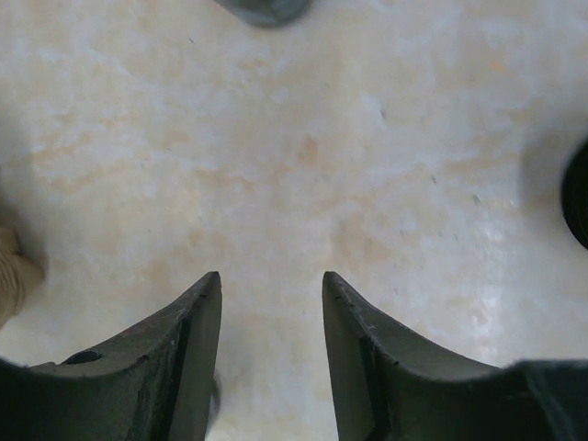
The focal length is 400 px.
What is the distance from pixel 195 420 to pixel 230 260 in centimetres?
21.8

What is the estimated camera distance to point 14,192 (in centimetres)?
35.7

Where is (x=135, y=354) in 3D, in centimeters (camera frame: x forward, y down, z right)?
(7.3, 2.5, -3.0)

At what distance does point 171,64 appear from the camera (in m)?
0.310

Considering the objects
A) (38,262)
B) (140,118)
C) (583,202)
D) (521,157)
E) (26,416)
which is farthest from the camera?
(38,262)

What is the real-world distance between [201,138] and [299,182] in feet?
0.280

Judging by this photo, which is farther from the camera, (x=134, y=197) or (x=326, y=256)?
(x=134, y=197)

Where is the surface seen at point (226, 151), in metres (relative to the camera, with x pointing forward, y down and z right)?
(0.305, -0.053, -0.052)

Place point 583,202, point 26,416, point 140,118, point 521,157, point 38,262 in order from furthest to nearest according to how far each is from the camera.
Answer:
point 38,262 → point 140,118 → point 521,157 → point 583,202 → point 26,416

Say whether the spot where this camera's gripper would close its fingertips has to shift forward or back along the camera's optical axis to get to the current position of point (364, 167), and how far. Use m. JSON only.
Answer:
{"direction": "forward", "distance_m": 0.133}

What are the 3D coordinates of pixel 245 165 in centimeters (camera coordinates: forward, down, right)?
(30.2, -4.2, -3.7)

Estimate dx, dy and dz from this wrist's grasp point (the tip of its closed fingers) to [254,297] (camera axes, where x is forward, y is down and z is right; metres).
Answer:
(0.160, 0.038, -0.022)

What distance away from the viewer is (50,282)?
0.355 m

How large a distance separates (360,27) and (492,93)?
9.8cm

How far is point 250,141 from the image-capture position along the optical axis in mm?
300

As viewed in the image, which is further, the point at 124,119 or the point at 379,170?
the point at 124,119

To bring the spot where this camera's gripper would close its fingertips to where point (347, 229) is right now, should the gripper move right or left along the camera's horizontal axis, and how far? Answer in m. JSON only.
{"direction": "right", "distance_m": 0.047}

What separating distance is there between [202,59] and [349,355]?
0.277m

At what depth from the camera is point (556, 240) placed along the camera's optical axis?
0.257 metres

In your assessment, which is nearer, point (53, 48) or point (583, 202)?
point (583, 202)

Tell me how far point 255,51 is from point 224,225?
0.132 meters

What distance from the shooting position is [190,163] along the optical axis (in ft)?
1.026

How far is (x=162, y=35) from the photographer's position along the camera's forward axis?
31.0cm

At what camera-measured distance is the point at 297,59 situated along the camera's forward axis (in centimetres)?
28.7

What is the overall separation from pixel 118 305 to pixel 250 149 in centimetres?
18.0

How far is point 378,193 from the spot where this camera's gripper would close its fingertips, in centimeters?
15.4

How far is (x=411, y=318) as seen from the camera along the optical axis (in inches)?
11.10
